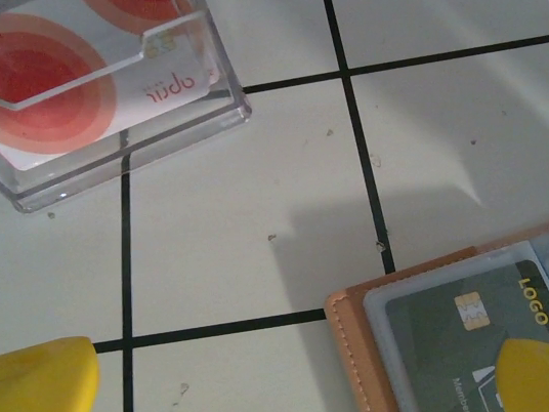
Q1. Which is nearer to the camera, would you say: the dark card at (446, 347) or the red-and-white card at (67, 81)?
(A) the red-and-white card
(B) the dark card
A1. (B)

Q2. how far is the dark card at (446, 347) from the red-and-white card at (67, 81) in real life
(A) 24.7 in
(B) 6.3 in
(C) 12.5 in
(D) 48.9 in
A2. (B)

Q3. How far is the point at (465, 310) from where the picture was taken?
(A) 5.2 in
(B) 9.3 in
(C) 2.9 in
(D) 16.7 in
A3. (A)

